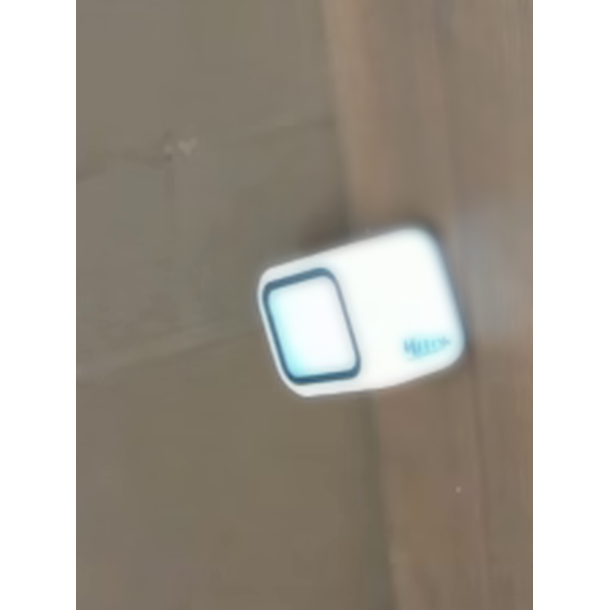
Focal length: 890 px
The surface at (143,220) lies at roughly 62.0 centimeters from the camera.
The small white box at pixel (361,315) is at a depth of 53.6 centimeters.
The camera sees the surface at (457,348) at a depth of 54.6 centimeters.
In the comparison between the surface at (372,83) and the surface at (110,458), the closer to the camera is the surface at (372,83).
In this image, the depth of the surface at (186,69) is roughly 59.3 centimeters.
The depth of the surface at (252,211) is 65.1 centimeters.
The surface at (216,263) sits 65.5 centimeters from the camera.
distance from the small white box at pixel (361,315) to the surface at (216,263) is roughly 15.8 centimeters
